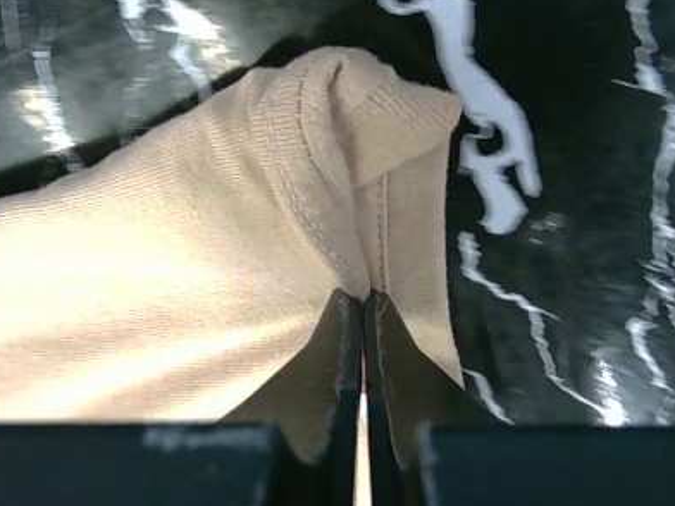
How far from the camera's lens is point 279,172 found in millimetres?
133

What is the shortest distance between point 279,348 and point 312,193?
0.05 m

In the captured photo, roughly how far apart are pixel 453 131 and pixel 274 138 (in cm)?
3.4

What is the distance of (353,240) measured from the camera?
141 mm

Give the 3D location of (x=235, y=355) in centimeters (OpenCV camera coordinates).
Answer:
(-2.5, 2.5, 16.6)

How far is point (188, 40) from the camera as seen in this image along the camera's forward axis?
0.13 metres

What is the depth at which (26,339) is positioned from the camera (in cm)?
16.9

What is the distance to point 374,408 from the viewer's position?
0.09 meters

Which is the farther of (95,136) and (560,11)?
(95,136)

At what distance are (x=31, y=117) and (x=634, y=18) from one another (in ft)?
0.39

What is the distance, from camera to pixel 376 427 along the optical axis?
81 millimetres

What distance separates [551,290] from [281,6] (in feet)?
0.27

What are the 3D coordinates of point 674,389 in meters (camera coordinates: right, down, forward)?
(0.079, 0.032, 0.156)

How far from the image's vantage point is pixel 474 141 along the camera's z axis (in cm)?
12.8

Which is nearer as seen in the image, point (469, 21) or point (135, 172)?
point (469, 21)

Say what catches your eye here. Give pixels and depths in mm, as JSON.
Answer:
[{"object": "tan shirt", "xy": [159, 264], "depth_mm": 152}]

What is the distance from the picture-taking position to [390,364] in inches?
4.01

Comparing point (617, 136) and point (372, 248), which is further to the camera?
point (372, 248)
